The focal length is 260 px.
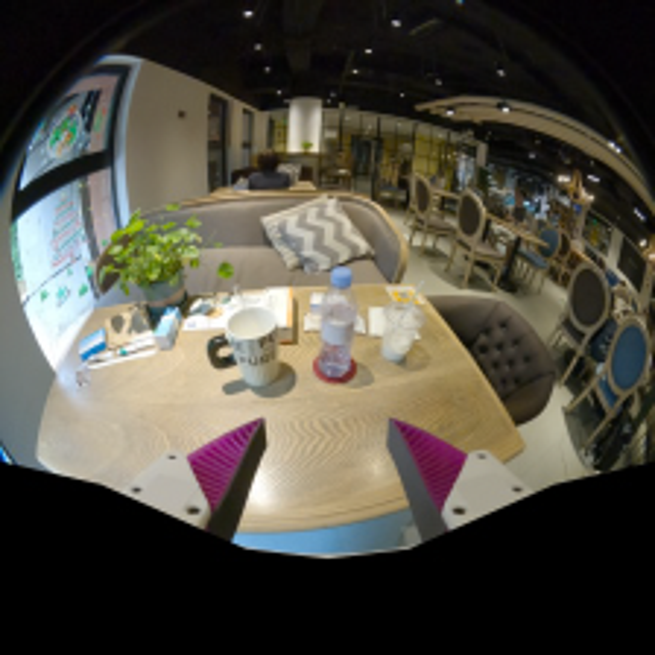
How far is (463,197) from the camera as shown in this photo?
203.4cm

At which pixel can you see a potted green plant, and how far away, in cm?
[147, 258], 48.4 cm

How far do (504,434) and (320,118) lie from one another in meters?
5.552

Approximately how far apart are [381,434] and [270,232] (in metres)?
1.331

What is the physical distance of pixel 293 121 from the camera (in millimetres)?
3776

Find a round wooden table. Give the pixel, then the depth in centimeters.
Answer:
(176, 425), 37.7 centimeters

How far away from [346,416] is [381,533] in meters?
0.220

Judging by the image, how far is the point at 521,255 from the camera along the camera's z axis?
2.389 meters

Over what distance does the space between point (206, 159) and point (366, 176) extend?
4.045m

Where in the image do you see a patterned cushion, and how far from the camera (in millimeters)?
(323, 235), 1316 millimeters

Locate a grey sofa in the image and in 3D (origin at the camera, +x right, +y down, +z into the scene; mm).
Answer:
[229, 226], at (-632, -631, 1450)

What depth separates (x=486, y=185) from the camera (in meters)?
4.572

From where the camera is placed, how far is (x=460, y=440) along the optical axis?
391 millimetres

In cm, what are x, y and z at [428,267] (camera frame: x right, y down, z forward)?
(114.3, -67.4, 274.0)

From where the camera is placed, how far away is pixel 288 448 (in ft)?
1.235

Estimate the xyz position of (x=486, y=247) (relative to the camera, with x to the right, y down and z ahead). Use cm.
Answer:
(171.3, -85.8, 229.1)

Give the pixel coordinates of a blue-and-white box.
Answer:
[95, 343]

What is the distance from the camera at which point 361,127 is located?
463.2cm

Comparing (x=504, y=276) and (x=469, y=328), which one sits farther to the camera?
(x=504, y=276)

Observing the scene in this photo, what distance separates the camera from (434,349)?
587 mm

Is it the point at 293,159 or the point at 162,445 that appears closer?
the point at 162,445

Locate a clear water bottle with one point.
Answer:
[337, 326]
